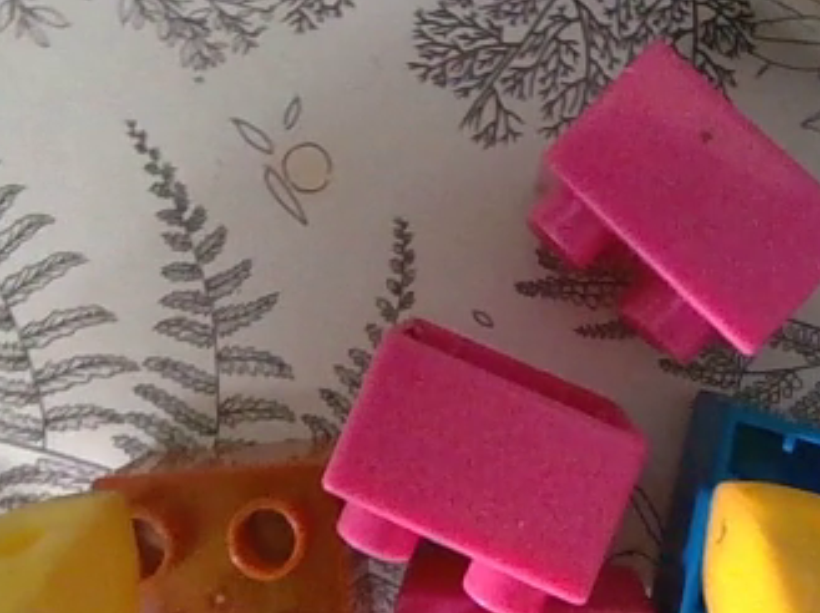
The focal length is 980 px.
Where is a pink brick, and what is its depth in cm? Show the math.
Position in the image: (472, 454)
Edges: (350, 419), (613, 532)
Size in pixels = √((613 − 350)² + (532 − 419)²) = 286 px
Physical size ≈ 3.1 cm
Distance from the camera = focal length × physical size ÷ size in pixels = 980 × 3.1 ÷ 286 = 10.6 cm
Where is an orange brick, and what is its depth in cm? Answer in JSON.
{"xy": [245, 566], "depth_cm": 11.4}
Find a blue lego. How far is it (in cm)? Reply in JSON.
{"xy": [734, 442], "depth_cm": 11.4}
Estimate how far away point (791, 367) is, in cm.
13.4
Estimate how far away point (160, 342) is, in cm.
14.3
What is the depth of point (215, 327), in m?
0.142
